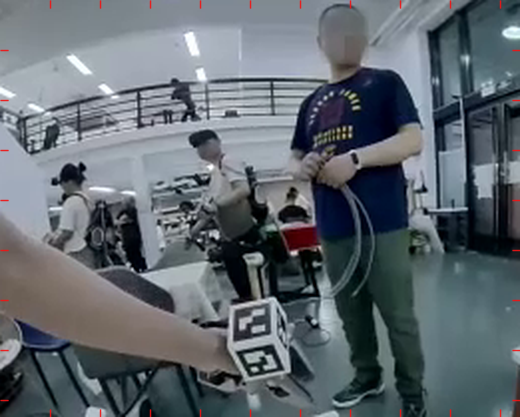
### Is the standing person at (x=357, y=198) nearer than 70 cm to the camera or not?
Nope

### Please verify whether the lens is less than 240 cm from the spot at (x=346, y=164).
Yep

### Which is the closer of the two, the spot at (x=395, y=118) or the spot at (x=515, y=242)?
Between the spot at (x=395, y=118) and the spot at (x=515, y=242), the one more in the foreground is the spot at (x=395, y=118).

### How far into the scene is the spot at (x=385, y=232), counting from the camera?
The camera sees the spot at (x=385, y=232) at a depth of 100.8 cm.

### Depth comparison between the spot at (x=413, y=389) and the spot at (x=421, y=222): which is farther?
As for the spot at (x=413, y=389) and the spot at (x=421, y=222), the farther away is the spot at (x=421, y=222).

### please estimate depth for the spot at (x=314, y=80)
The camera sees the spot at (x=314, y=80) at a depth of 648.9 cm.

